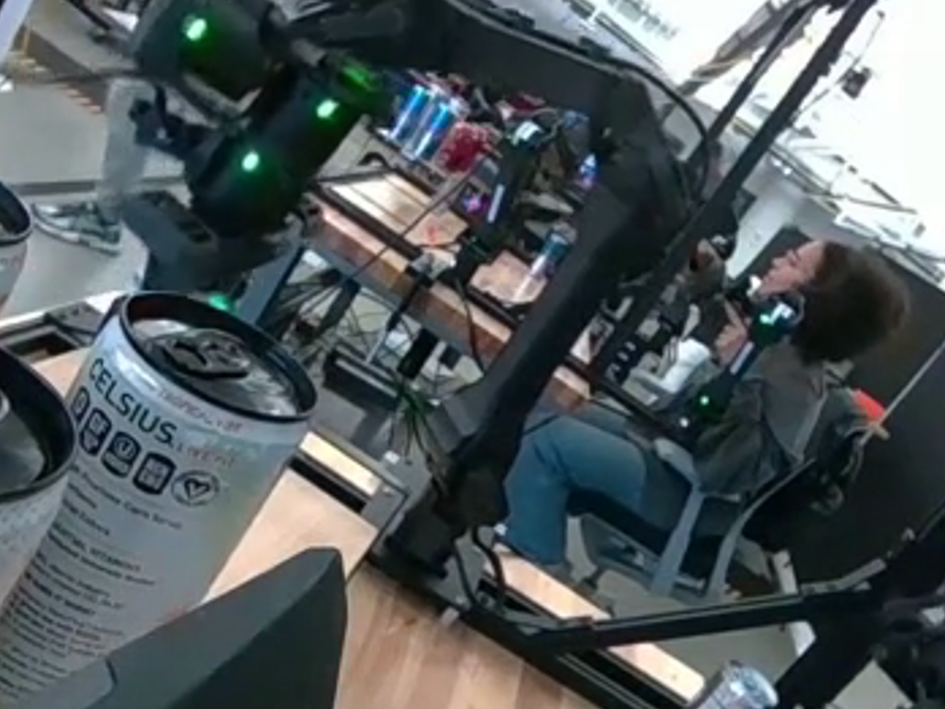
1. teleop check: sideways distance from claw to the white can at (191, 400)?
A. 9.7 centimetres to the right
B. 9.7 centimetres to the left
B
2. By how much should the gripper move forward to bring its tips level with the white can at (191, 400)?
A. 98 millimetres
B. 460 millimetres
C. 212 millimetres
A
